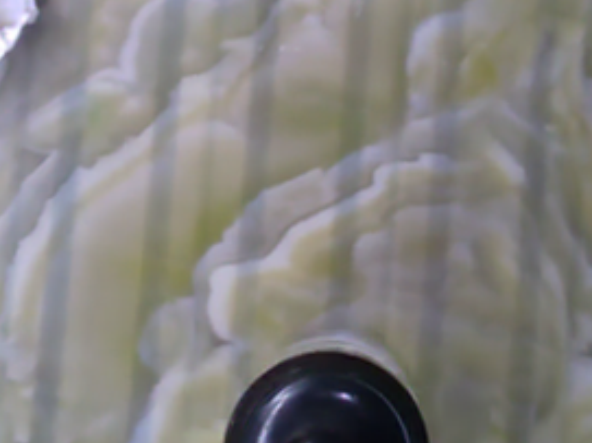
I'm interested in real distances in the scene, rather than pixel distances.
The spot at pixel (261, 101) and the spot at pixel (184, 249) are 7.1 cm apart.
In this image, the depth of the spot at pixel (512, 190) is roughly 41.7 cm.
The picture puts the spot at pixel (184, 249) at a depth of 42.2 cm.
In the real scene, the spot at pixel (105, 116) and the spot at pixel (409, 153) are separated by 13.0 cm, point to point.
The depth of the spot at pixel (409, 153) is 41.9 cm.
